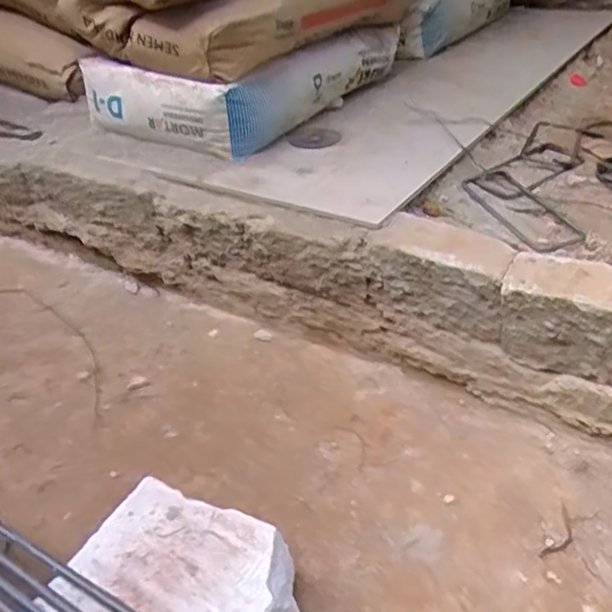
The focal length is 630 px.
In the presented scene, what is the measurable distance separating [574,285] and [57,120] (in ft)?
3.522

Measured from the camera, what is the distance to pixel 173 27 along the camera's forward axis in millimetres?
871

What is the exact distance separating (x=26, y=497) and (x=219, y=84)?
0.606 meters

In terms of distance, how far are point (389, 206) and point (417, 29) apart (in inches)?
27.02

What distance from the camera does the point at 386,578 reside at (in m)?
0.617

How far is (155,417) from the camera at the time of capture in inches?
33.47

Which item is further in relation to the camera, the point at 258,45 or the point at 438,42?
the point at 438,42

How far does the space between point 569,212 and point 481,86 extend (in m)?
0.449

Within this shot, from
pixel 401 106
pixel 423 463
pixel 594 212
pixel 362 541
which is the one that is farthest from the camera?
pixel 401 106

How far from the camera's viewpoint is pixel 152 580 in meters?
0.565

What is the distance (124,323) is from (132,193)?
0.712ft

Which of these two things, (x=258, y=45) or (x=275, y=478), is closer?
(x=275, y=478)

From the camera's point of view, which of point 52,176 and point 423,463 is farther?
point 52,176

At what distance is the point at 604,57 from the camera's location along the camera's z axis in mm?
1393

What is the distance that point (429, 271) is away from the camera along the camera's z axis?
0.738 meters

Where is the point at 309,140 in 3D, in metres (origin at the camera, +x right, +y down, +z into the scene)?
(0.006, -0.268, 1.022)

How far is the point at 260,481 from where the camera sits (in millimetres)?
749

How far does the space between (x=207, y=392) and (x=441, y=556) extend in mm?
384

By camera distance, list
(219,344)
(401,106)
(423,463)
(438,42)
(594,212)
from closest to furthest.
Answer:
(423,463) < (594,212) < (219,344) < (401,106) < (438,42)

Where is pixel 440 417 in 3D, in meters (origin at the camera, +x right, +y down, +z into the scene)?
(0.167, 0.138, 0.786)

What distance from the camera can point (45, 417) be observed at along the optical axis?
2.887 ft

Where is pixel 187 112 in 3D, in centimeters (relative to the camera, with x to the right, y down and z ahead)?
(-17.6, -28.8, 94.1)

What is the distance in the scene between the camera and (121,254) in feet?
3.617
